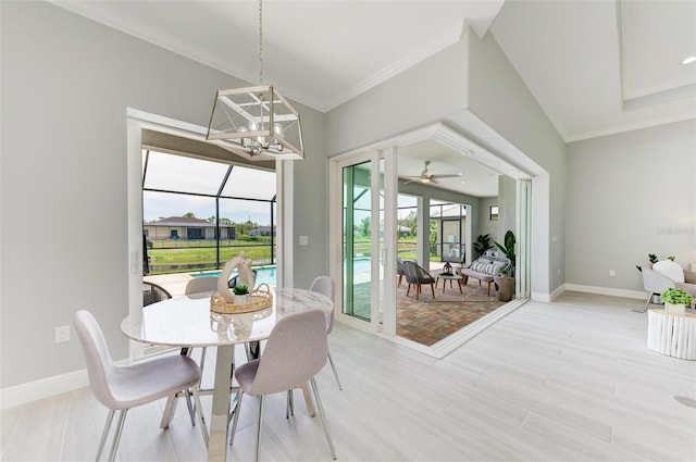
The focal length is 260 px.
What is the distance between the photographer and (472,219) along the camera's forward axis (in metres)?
10.4

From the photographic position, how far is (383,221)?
10.4ft

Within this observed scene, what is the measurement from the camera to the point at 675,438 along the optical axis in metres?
1.55

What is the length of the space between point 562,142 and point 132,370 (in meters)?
7.29

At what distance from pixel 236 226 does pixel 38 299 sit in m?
5.15

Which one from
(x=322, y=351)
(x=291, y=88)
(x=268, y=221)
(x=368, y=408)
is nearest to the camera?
(x=322, y=351)

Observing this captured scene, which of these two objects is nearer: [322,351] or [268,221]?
[322,351]

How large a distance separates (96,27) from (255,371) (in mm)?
2883

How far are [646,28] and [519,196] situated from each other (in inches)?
103

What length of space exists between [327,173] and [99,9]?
2519 mm

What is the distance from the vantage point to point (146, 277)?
19.2 feet

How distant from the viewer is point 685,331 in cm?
251

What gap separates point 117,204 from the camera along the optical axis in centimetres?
218

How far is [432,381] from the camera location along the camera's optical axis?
215 centimetres

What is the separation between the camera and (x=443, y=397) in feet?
6.34

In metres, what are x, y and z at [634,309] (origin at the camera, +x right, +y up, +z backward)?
(4.45, -1.22, -4.06)

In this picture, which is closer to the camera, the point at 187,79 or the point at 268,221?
the point at 187,79

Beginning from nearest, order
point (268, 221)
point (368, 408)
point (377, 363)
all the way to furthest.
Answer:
point (368, 408) < point (377, 363) < point (268, 221)

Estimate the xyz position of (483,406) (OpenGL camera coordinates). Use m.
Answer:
(0.95, -1.23, -1.84)

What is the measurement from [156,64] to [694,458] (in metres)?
4.58

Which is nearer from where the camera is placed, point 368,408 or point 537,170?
point 368,408

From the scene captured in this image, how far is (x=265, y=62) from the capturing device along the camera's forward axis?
8.91ft

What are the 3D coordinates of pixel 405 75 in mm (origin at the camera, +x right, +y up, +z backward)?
(590, 1607, -2703)
